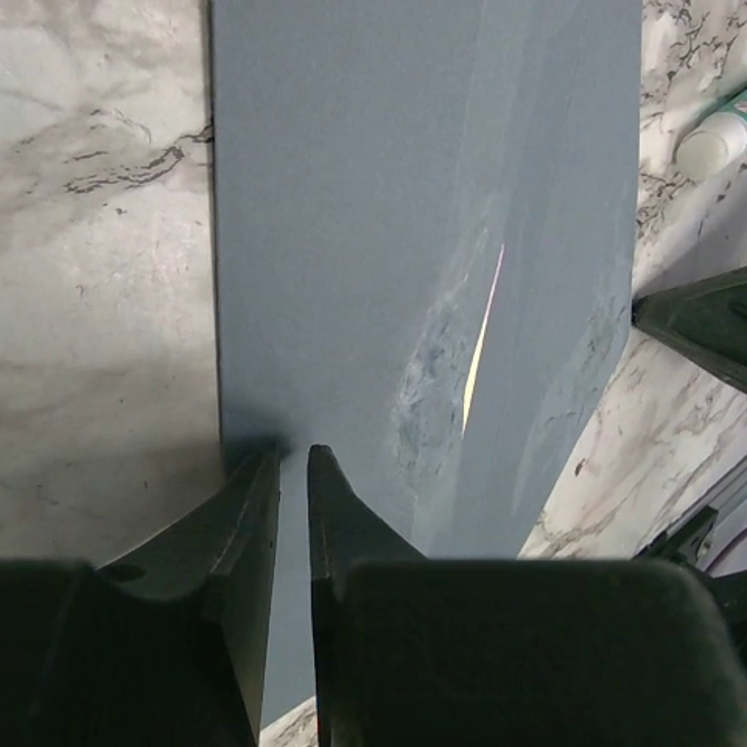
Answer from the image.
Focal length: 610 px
**Question:** Tell me the width of the small white round cap seen at 721,139 in the real world. Use a full sentence.
**Answer:** In reality, the small white round cap seen at 721,139 is 1.7 cm wide.

